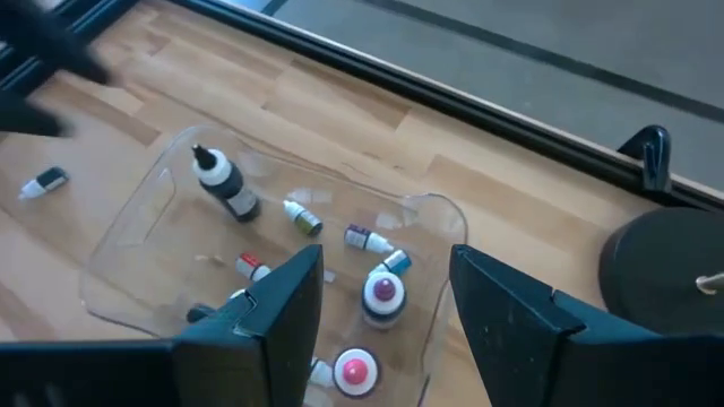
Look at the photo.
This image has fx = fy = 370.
Query: In this picture, how far from the camera is the dark bottle seen at 217,171? [cm]
Result: 30.8 cm.
Query: How wide must the gripper open to fit around the dark bottle seen at 217,171? [cm]
Result: 3.1 cm.
